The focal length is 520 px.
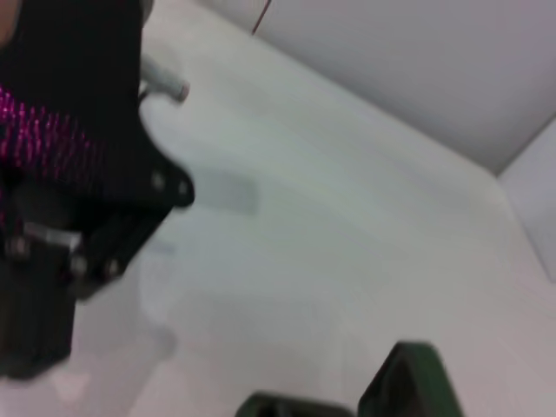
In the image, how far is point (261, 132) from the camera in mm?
472

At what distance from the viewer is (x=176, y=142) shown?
0.392 m

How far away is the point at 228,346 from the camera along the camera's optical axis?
11.51 inches

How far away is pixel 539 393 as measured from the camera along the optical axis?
1.404 feet

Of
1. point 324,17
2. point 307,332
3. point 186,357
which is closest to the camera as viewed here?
point 186,357

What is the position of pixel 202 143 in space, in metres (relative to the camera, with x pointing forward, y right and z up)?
(0.411, -0.063, 0.052)

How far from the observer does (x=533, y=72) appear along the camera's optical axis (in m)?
0.612

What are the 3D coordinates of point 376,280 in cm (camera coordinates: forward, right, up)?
(41.4, 7.3, -5.5)

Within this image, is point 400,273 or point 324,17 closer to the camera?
point 400,273

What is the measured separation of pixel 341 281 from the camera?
388 millimetres

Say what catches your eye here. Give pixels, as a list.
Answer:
- case (417,378)

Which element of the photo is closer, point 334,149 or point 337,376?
point 337,376

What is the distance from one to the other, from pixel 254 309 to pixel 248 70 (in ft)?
0.991

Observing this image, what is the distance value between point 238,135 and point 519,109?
0.385 metres

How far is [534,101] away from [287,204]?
39.0cm

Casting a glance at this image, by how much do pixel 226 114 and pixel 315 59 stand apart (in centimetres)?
18.0

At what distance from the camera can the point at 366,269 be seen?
0.417m

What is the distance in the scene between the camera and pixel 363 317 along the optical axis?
1.226 ft
